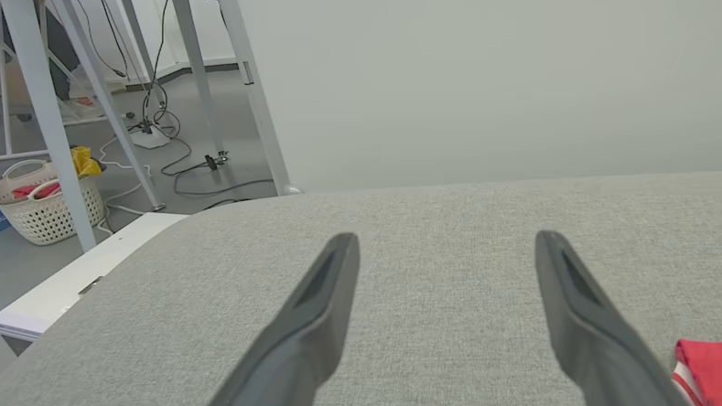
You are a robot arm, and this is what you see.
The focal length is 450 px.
Q: Is the white lattice basket at (x=39, y=208) further away from the camera than the spot at (x=307, y=379)? Return a boolean.
A: True
Q: Is the spot at (x=460, y=19) further away from the camera than the spot at (x=536, y=389)? Return a boolean.
A: True
Q: Is the spot at (x=66, y=241) further away from the camera than the spot at (x=460, y=27)? Return a boolean.
A: True
